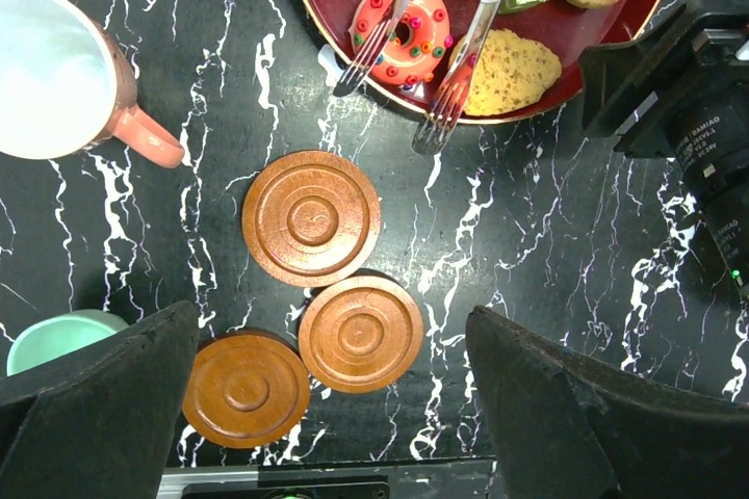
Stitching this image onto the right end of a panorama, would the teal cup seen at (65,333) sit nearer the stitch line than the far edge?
Yes.

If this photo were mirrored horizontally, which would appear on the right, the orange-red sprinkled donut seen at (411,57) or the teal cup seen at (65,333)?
The teal cup.

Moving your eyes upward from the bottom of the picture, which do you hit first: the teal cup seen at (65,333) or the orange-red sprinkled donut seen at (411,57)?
The teal cup.

